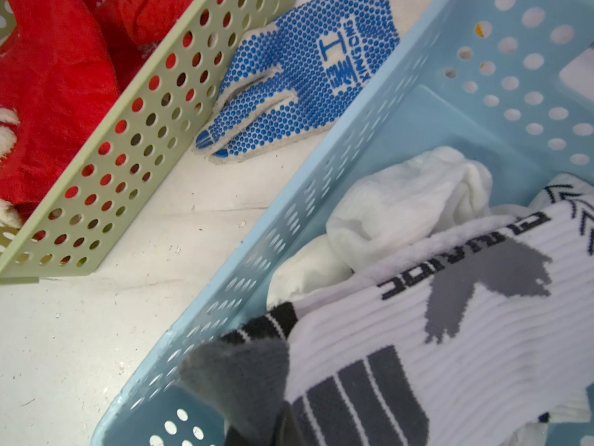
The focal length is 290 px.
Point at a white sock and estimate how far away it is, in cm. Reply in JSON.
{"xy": [424, 195], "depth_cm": 14.6}
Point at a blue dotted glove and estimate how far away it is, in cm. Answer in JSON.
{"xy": [304, 63], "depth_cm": 22.1}
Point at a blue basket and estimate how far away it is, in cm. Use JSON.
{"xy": [508, 115], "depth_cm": 18.0}
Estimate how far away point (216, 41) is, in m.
0.182
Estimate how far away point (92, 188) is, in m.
0.173
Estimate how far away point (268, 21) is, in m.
0.214
